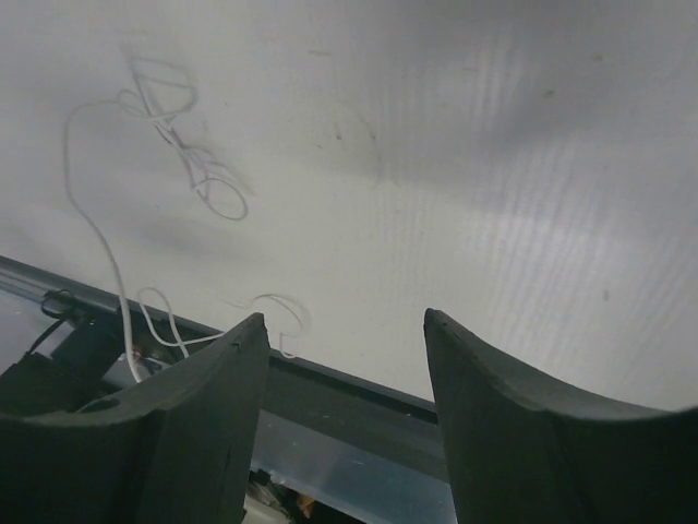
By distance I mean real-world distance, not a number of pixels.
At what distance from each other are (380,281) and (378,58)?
0.13 metres

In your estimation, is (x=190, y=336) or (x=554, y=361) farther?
(x=190, y=336)

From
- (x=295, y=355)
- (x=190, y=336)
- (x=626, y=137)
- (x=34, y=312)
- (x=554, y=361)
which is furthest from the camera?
(x=34, y=312)

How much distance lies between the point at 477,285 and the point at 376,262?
0.06 meters

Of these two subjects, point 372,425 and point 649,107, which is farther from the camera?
point 372,425

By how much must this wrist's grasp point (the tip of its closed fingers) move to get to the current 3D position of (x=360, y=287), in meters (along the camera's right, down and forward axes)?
(0.009, -0.004, 0.119)

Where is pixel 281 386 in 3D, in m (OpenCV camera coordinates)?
(-0.069, 0.127, 0.444)

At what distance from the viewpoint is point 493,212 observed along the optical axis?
0.618 ft

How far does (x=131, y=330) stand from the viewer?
48.9 centimetres

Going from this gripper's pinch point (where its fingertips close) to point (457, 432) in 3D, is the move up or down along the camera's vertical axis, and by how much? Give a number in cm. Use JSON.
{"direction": "down", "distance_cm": 2.5}

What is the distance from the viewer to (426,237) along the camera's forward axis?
0.21 metres

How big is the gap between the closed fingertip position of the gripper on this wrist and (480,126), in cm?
8.9

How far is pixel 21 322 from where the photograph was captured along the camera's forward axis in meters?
0.73

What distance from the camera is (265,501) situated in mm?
977

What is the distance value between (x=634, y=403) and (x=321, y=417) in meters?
0.30

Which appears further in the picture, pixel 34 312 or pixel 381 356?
pixel 34 312

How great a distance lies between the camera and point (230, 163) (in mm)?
234

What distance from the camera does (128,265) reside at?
1.269 feet

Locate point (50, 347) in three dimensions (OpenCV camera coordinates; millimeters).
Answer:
(-343, 95, 487)

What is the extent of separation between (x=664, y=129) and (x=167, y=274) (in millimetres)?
350

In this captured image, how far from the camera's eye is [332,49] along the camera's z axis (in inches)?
6.49

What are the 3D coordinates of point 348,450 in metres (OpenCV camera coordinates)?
(0.000, 0.221, 0.506)

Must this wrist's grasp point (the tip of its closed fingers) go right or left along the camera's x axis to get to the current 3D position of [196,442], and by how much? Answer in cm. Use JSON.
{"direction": "left", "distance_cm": 2.7}

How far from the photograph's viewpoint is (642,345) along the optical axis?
0.687ft

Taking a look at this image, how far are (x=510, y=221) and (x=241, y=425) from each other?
0.14 metres

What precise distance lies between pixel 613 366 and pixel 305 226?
18.6cm

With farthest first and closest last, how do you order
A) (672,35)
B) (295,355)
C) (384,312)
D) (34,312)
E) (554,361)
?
(34,312)
(295,355)
(384,312)
(554,361)
(672,35)
